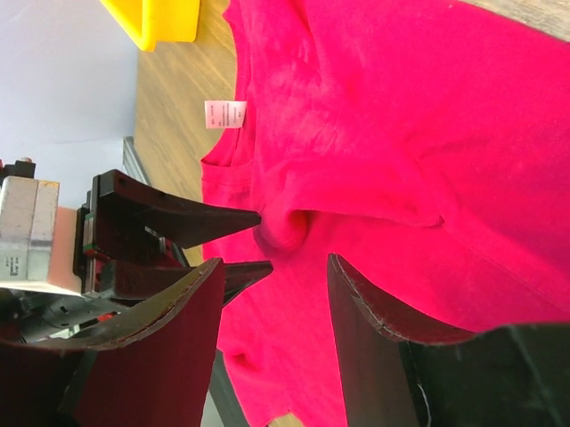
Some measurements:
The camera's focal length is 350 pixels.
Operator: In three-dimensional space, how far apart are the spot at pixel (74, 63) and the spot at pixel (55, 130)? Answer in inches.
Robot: 5.6
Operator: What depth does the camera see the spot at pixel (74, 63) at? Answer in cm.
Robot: 61.5
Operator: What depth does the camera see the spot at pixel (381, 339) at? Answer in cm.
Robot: 6.5
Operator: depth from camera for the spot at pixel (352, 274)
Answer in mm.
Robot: 117
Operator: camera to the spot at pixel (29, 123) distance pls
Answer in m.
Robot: 0.647
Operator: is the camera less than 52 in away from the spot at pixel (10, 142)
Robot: yes
